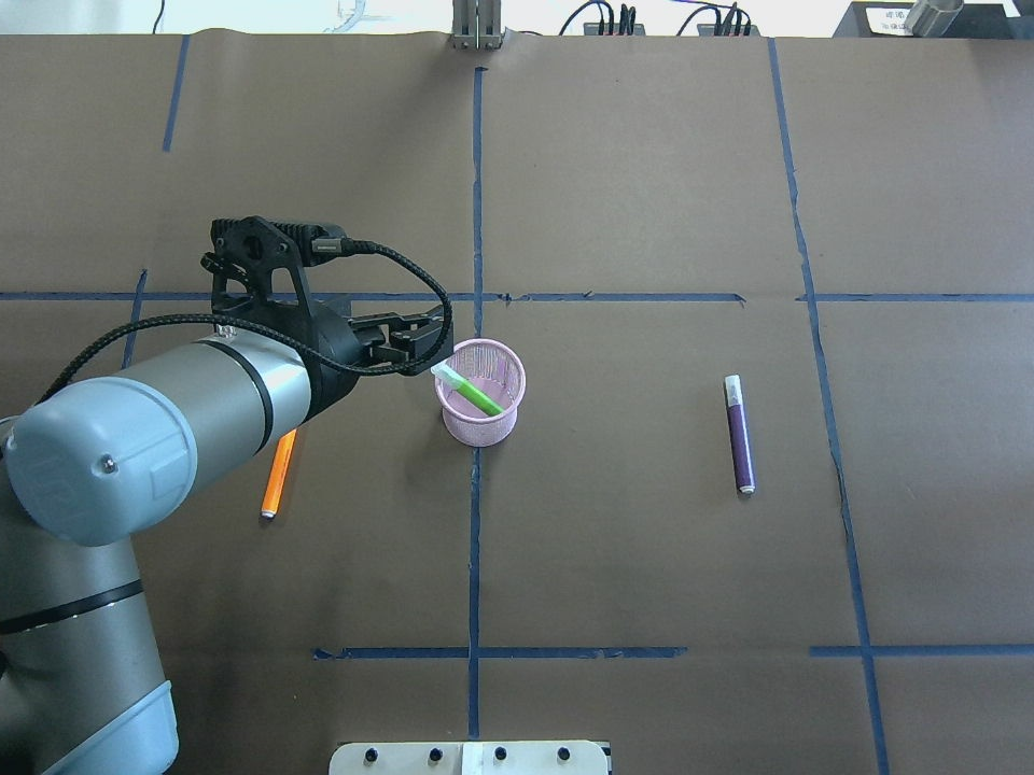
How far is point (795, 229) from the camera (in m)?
0.94
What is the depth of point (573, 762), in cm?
70.8
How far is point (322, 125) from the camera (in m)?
0.98
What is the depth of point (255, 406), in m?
0.42
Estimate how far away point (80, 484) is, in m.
0.34
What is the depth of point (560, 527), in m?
0.80
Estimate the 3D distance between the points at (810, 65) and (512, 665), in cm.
87.1
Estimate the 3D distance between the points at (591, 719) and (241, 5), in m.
1.15
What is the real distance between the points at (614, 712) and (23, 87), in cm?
106.3
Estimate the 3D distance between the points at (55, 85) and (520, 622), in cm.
91.7
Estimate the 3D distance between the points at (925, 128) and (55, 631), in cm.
109.5
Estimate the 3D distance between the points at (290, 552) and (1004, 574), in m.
0.75
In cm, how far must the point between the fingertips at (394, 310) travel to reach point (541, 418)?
27.6
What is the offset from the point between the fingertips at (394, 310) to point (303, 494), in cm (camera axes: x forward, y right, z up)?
18.7, -12.4, -18.0
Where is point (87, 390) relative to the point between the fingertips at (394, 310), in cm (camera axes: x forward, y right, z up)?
-27.3, -10.8, -6.5
